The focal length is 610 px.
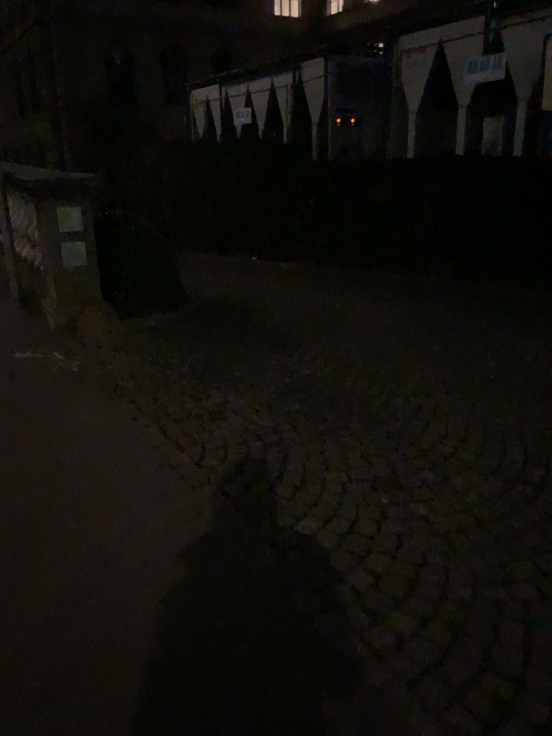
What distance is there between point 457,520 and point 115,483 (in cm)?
136

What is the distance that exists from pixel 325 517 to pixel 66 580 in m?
0.93

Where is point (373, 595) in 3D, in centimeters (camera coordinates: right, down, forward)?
(31, 73, 190)

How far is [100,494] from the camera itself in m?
2.42

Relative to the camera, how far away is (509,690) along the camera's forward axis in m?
1.56

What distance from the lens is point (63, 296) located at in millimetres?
4434

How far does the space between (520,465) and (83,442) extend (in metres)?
1.98

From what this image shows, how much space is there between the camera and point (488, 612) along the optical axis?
5.99 feet

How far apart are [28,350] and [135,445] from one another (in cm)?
158

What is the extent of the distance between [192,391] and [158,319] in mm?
1585

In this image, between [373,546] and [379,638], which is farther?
[373,546]

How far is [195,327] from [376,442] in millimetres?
2207

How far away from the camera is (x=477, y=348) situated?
4512 millimetres

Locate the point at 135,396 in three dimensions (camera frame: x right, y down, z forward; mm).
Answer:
(-765, 202, 3340)

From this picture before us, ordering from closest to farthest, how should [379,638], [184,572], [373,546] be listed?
[379,638] → [184,572] → [373,546]

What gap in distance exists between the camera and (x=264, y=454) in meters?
2.76

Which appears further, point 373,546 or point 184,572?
point 373,546

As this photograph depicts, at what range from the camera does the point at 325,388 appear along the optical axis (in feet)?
11.7

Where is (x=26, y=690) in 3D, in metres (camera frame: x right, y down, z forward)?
(-0.65, 0.86, 1.58)

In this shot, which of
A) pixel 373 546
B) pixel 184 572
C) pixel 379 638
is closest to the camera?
pixel 379 638

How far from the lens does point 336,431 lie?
3000 mm

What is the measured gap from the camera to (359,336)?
475 centimetres
